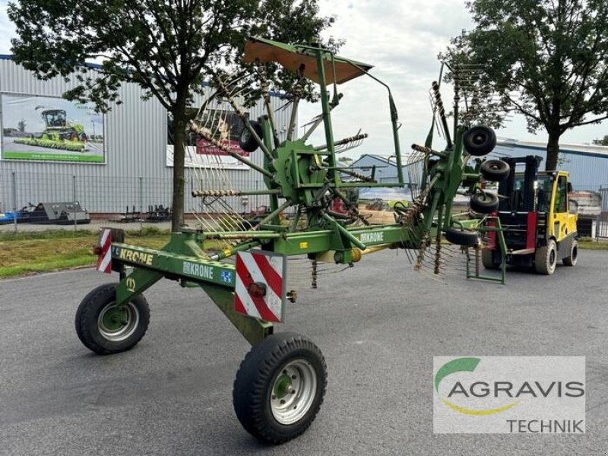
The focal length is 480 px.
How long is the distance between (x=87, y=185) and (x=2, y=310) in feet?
47.0

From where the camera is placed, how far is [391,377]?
410 centimetres

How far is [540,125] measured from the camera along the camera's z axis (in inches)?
599

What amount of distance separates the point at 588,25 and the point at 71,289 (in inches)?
557

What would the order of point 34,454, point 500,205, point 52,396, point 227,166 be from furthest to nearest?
1. point 500,205
2. point 227,166
3. point 52,396
4. point 34,454

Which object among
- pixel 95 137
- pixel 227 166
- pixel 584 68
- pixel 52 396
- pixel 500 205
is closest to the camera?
pixel 52 396

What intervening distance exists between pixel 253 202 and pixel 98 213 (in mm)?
9262

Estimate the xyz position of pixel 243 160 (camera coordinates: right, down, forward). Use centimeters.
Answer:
(-64, -71, 505)

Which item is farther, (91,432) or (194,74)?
(194,74)

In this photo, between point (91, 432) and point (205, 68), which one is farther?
point (205, 68)

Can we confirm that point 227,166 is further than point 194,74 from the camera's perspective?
No

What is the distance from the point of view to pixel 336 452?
2939 mm

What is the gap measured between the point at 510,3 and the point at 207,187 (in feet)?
42.7

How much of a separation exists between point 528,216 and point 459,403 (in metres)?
7.16

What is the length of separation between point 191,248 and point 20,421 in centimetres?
165

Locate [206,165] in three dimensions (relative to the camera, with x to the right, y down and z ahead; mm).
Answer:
(-967, -621, 4723)

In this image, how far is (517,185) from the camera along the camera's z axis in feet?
33.6

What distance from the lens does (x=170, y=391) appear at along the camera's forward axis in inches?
149

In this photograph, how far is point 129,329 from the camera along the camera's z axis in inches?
184

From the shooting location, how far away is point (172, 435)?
3.09m

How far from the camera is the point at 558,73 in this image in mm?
13398

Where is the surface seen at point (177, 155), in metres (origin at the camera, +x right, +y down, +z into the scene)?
(-3.28, -1.88, 12.38)

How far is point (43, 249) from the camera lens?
11.2 m
